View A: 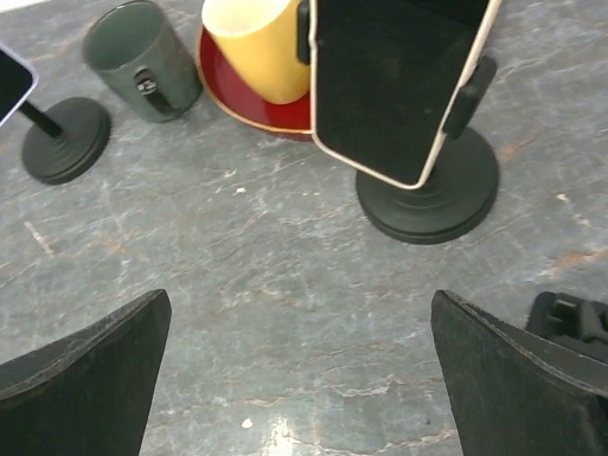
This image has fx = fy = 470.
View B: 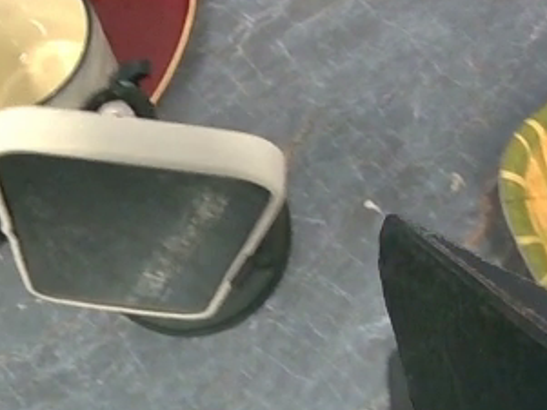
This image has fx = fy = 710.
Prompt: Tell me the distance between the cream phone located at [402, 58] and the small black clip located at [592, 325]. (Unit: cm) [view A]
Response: Approx. 17.0 cm.

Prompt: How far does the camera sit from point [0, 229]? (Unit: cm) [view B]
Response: Approx. 21.1 cm.

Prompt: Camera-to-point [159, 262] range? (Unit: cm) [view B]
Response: Approx. 22.8 cm.

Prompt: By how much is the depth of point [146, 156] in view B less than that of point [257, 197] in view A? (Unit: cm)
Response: 26.2 cm.

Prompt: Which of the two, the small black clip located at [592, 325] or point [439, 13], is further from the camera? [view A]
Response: The small black clip located at [592, 325].

